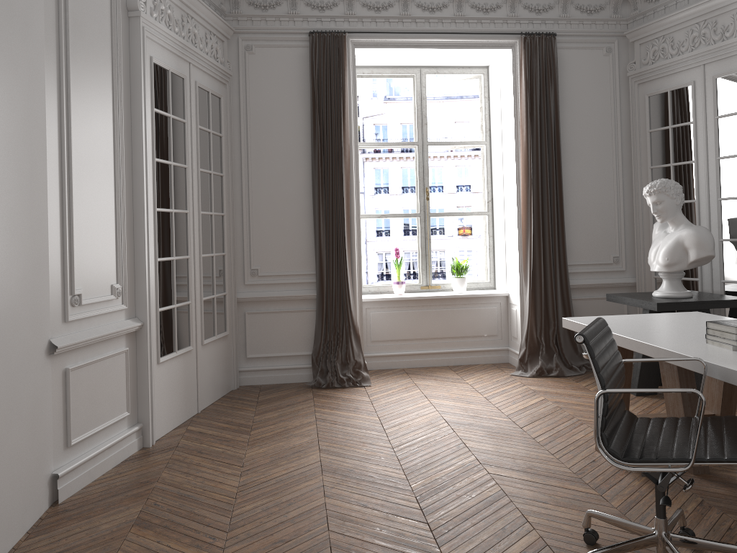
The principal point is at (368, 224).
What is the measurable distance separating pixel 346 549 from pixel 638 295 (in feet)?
11.3

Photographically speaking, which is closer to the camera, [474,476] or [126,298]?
[474,476]

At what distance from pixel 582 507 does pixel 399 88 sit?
24.1 ft

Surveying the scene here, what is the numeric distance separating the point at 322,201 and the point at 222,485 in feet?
9.29

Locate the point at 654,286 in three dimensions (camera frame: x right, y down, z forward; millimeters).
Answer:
(2610, 560, 5803)

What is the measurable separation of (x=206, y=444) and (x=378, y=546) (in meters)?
1.75

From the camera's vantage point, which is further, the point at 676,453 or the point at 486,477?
the point at 486,477

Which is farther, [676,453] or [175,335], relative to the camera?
[175,335]

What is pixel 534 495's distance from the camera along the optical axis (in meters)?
3.11

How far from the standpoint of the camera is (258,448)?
3913 millimetres

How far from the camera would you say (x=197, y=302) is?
4.78 meters

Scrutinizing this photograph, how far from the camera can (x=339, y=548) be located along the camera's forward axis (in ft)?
8.66

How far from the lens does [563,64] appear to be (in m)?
6.04

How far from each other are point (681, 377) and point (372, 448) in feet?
5.89

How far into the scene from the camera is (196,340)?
15.6 feet

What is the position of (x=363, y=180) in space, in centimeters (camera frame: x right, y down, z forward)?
(-8, -65, 936)

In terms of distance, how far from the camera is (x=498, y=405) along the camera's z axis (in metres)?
4.75

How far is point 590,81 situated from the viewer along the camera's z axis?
19.9ft

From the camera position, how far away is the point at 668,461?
211 centimetres

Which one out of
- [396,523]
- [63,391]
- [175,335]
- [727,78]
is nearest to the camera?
[396,523]

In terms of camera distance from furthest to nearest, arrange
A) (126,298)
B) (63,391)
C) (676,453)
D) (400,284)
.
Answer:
(400,284), (126,298), (63,391), (676,453)

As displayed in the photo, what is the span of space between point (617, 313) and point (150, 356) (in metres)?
4.26

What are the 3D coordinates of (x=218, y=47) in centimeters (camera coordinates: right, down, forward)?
(-125, -147, 530)
